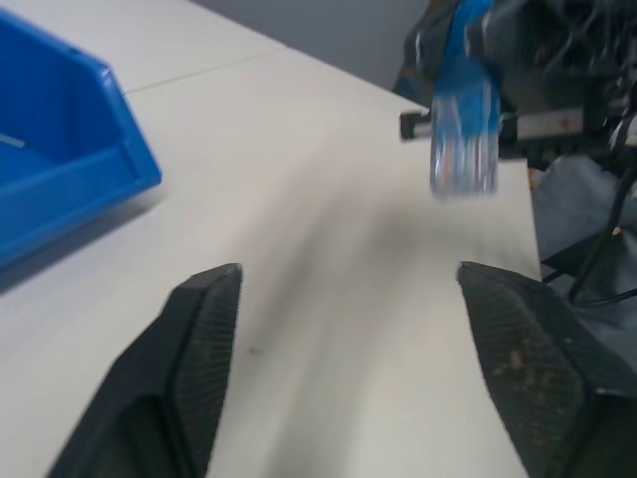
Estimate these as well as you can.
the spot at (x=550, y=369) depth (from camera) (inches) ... 2.5
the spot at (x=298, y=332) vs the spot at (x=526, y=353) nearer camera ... spot at (x=526, y=353)
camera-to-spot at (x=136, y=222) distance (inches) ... 9.4
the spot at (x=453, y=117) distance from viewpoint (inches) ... 5.3
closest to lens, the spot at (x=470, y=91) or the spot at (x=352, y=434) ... spot at (x=470, y=91)
